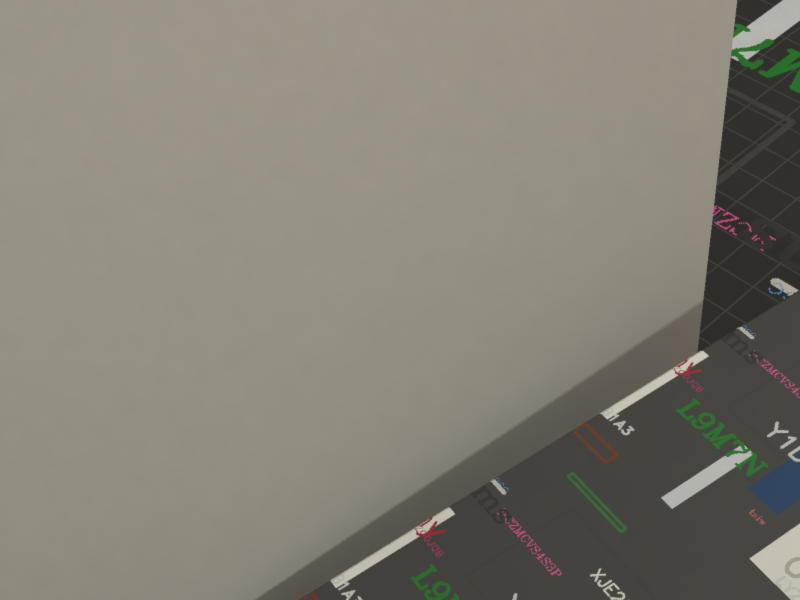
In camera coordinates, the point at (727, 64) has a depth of 30.3 centimeters.
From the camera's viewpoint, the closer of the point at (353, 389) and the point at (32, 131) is the point at (32, 131).
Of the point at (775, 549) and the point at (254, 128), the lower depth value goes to the point at (254, 128).
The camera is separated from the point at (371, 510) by 31.2 centimeters.
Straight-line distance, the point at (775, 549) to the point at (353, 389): 9.8 centimeters.
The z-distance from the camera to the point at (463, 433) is 31.9 centimeters.
